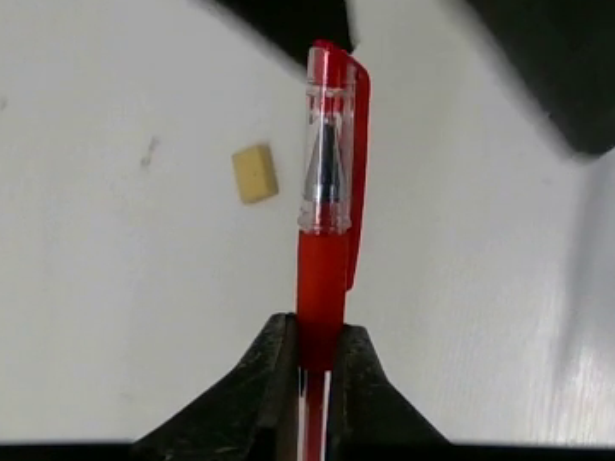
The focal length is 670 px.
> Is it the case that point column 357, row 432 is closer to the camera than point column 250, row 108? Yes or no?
Yes.
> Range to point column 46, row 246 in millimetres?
It's roughly 534 millimetres from the lens.
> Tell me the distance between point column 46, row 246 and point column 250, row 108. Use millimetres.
Somewhere around 211 millimetres.
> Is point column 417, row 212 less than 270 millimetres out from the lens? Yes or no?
No.
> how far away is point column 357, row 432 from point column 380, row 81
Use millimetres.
About 335 millimetres apart.
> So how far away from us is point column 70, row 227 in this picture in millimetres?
521 millimetres from the camera.
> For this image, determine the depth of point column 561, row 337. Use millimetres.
About 338 millimetres.
